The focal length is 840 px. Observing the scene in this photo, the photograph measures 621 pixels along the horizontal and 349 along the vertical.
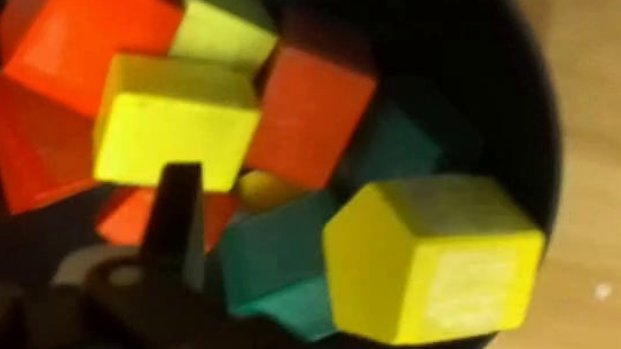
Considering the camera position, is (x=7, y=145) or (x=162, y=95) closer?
(x=162, y=95)

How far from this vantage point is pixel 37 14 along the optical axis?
206 mm

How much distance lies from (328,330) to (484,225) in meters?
0.063

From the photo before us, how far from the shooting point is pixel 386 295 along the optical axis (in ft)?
0.649

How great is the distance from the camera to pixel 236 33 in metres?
0.220

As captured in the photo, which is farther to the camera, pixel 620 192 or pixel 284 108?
pixel 620 192

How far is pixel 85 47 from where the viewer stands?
0.691 feet

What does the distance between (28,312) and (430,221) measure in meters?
0.106

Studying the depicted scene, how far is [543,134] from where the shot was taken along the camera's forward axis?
0.200 meters

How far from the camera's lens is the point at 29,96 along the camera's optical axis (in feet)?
0.762

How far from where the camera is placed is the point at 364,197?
206 mm

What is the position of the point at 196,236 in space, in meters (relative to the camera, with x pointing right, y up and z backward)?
(-0.019, -0.010, -0.137)

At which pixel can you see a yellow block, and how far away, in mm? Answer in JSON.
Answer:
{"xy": [430, 259], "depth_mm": 190}

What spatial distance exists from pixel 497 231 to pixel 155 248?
0.100m

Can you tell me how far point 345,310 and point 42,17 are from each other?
4.15 inches

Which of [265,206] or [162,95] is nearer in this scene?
[162,95]

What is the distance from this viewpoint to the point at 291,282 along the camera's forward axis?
0.746 feet

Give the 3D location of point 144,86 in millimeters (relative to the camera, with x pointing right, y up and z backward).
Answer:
(-40, 22, -203)
